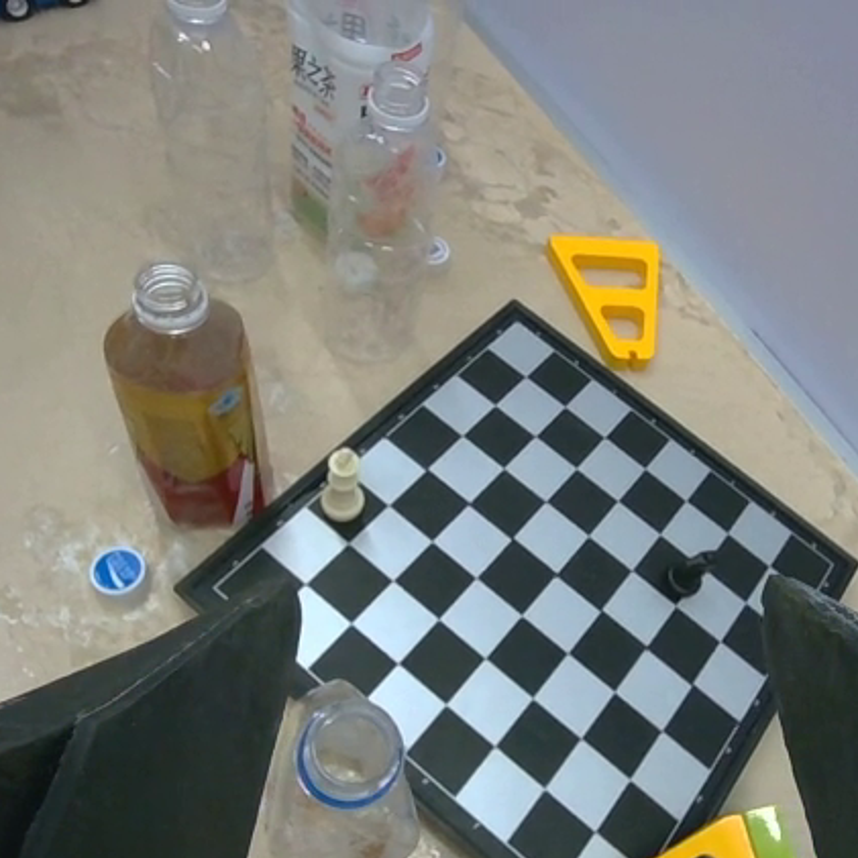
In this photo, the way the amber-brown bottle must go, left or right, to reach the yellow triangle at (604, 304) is right.
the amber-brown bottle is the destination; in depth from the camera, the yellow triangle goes closer
